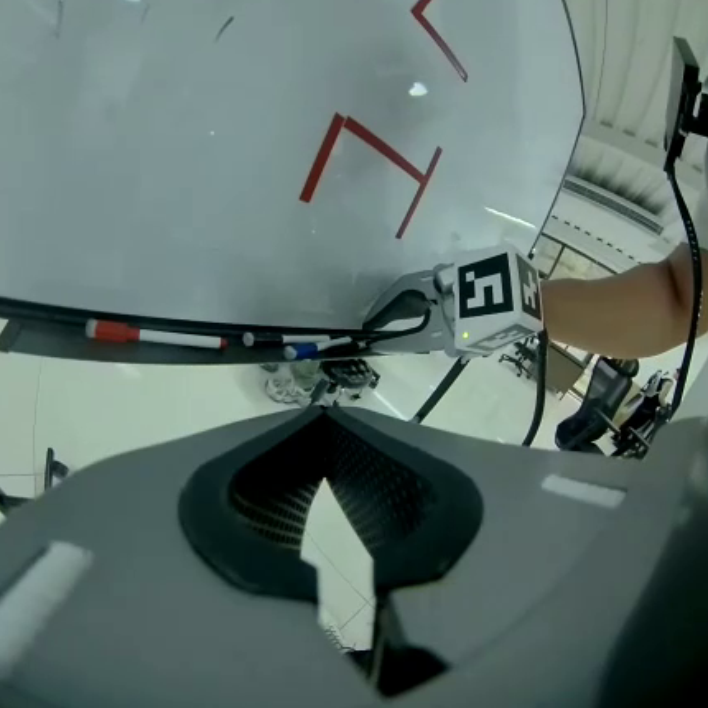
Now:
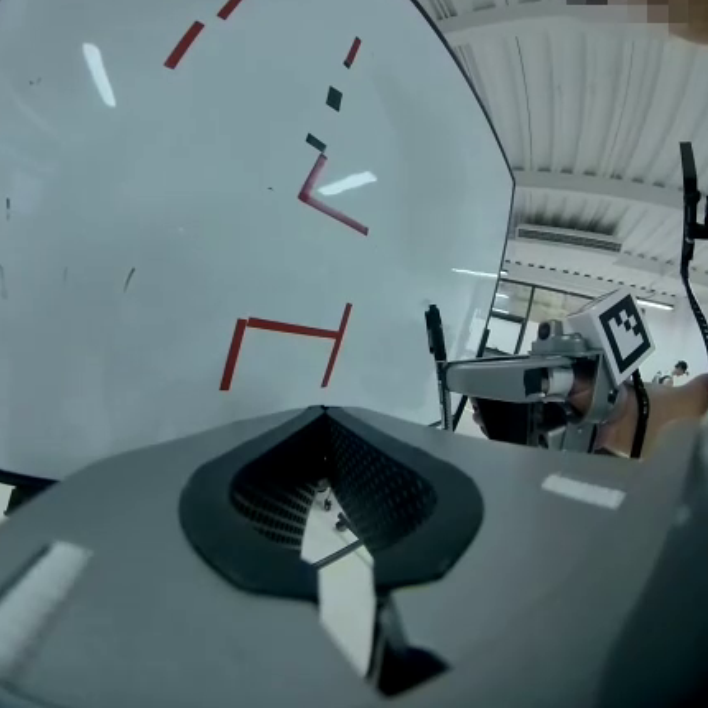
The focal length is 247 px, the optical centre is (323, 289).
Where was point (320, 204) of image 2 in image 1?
[429, 27]
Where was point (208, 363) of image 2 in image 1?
[292, 158]
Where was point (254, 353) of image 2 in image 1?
[343, 165]
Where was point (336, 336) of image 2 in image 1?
[422, 181]
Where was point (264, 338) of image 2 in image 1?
[356, 149]
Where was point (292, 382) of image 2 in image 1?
[371, 220]
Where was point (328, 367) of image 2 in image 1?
[407, 215]
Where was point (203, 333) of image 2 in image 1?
[294, 117]
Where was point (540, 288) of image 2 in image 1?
[569, 249]
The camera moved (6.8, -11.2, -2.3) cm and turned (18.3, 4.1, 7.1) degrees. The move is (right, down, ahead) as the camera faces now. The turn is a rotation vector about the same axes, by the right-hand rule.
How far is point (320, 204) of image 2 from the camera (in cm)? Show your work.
In image 1: (429, 27)
Lens distortion: too large to triangulate
Depth ≈ 28.0 cm
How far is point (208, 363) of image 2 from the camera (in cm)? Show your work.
In image 1: (292, 158)
Lens distortion: too large to triangulate
Depth ≈ 23.2 cm
